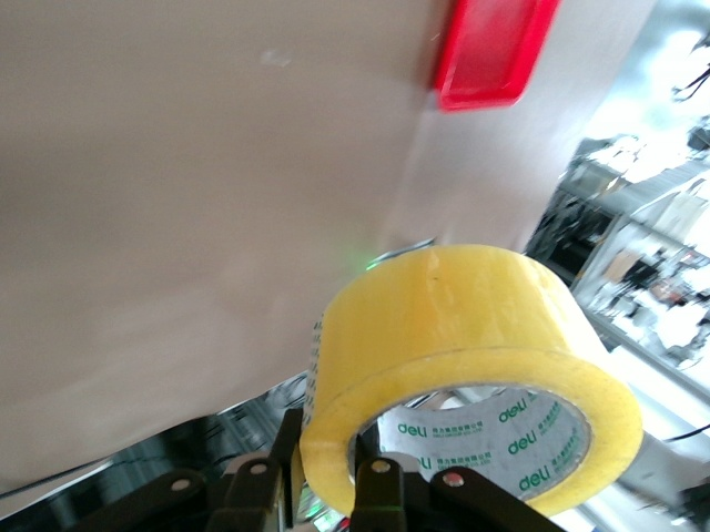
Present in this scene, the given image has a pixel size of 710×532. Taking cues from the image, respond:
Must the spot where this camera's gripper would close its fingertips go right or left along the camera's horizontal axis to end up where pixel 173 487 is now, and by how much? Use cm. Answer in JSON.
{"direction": "left", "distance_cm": 3.6}

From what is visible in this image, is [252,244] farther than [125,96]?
Yes

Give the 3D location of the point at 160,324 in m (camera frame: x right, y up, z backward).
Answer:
(-0.275, -0.074, -0.594)

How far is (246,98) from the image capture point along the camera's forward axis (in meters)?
0.491

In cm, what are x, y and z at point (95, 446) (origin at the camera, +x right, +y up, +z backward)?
(-39.8, -26.6, -64.5)

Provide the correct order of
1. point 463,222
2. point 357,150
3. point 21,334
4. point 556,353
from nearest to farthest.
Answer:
point 556,353
point 21,334
point 357,150
point 463,222

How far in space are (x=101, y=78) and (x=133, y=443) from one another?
0.575 m

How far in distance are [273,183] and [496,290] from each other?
507 mm

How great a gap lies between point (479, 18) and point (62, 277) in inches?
27.28

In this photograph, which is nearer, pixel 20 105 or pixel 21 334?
pixel 20 105

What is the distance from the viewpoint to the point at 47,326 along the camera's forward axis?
484 millimetres

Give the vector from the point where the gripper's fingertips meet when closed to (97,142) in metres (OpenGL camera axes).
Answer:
(-0.243, 0.187, -0.249)

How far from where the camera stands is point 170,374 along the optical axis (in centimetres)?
66.5

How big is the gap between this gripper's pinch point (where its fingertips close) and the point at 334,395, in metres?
0.051

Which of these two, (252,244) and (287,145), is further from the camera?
(252,244)

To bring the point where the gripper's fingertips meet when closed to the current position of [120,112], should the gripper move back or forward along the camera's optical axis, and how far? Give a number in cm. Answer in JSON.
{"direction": "forward", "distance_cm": 24.7}

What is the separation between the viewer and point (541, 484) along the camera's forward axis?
0.158 m

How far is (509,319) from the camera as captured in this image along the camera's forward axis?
11.6 cm

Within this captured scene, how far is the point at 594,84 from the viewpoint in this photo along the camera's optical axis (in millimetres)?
1119

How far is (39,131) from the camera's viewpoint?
1.238ft

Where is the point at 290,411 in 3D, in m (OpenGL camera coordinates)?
(-0.026, -0.053, -0.160)

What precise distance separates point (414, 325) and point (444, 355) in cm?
1.3

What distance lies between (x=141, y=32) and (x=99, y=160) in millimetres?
128

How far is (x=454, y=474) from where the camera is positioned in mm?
109

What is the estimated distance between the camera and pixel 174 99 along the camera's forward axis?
438 millimetres

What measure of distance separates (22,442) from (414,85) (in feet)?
2.421

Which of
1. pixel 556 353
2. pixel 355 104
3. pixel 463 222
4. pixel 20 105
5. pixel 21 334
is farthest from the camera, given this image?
pixel 463 222
